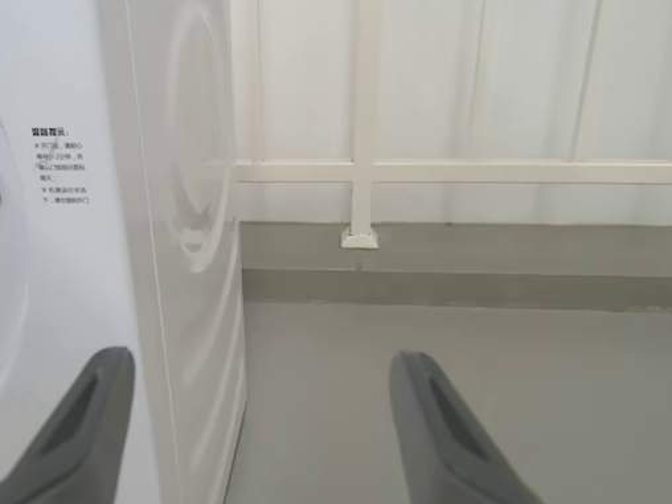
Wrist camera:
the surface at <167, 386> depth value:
0.47 meters.
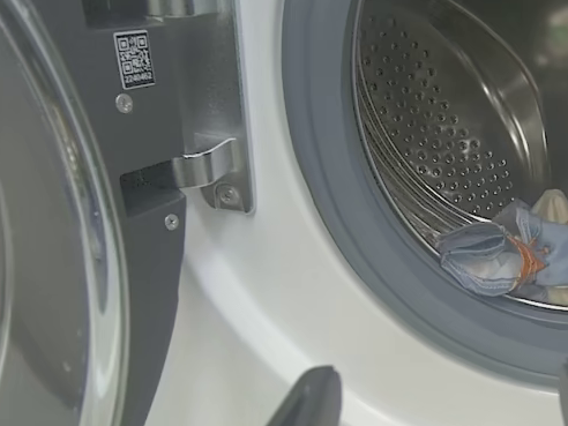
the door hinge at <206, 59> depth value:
0.29 meters.
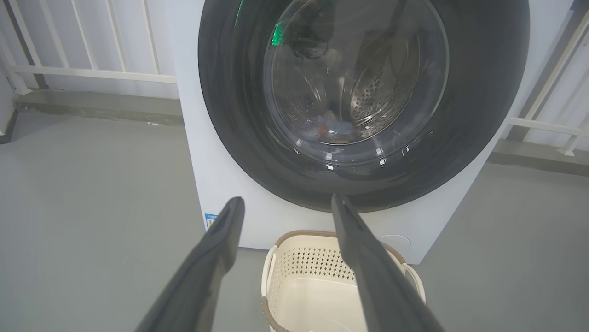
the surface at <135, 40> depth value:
1.04 meters.
